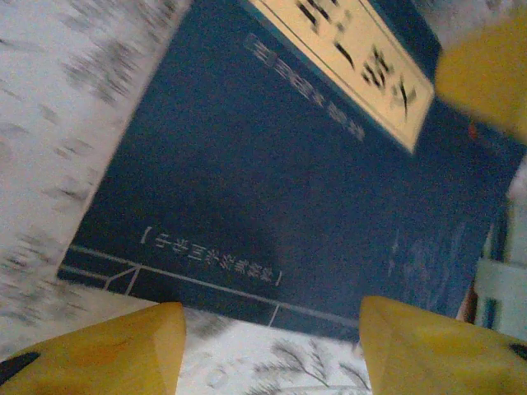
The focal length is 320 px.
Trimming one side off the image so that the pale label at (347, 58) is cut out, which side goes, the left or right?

right

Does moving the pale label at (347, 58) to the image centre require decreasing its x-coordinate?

yes

